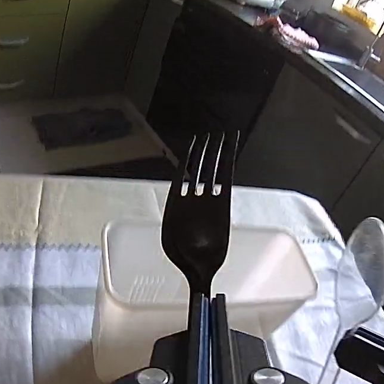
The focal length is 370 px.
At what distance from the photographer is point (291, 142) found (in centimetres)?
112.0

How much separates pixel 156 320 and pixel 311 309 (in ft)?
0.941

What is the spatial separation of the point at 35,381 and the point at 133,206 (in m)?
0.252

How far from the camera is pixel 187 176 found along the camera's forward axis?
0.480 feet

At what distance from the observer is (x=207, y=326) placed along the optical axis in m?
0.104

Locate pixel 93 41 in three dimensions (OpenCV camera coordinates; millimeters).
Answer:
(-475, -725, 1616)

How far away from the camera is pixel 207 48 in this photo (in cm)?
133.8

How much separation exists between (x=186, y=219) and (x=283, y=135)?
1076 millimetres

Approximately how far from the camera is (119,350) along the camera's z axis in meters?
0.234

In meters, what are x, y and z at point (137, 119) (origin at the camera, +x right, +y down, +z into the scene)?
(-0.285, -0.383, 1.882)

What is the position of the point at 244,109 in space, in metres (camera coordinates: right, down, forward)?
(0.182, -0.289, 1.252)

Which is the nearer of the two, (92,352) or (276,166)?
(92,352)

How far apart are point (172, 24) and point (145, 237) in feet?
4.809

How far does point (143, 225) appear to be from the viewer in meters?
0.235

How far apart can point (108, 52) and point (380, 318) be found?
5.514ft

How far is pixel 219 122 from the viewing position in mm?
1372

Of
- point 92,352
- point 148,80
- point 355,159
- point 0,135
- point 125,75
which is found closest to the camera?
point 92,352

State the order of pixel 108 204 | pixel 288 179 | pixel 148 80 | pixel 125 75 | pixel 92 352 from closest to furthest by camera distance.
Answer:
pixel 92 352, pixel 108 204, pixel 288 179, pixel 148 80, pixel 125 75

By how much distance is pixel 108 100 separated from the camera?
6.296 ft

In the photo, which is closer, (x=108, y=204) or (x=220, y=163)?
(x=220, y=163)

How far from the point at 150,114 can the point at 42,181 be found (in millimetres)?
1362

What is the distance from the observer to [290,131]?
3.661ft

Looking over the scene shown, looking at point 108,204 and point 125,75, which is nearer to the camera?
point 108,204
